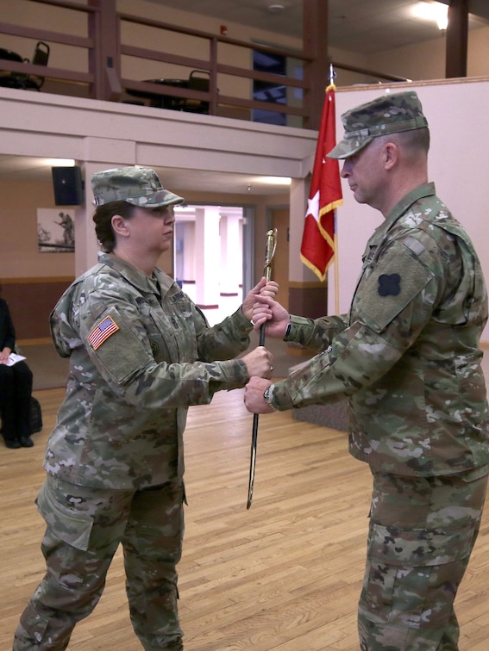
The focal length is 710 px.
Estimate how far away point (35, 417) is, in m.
5.539
